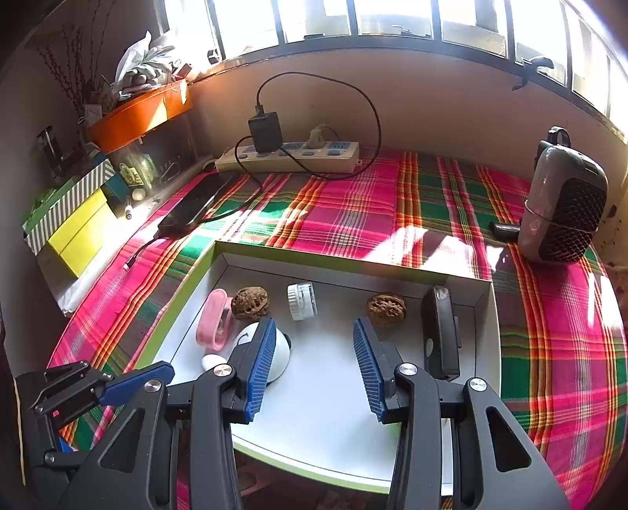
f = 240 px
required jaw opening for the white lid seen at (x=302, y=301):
0.019 m.
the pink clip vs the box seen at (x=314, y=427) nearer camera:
The box.
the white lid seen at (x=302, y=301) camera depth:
0.172 m.
